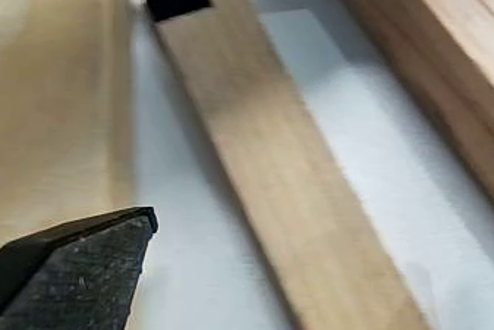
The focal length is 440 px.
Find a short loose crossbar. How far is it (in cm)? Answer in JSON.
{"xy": [285, 235], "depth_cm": 10.9}
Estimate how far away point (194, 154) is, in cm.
12.1
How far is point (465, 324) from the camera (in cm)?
11.1
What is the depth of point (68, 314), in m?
0.067
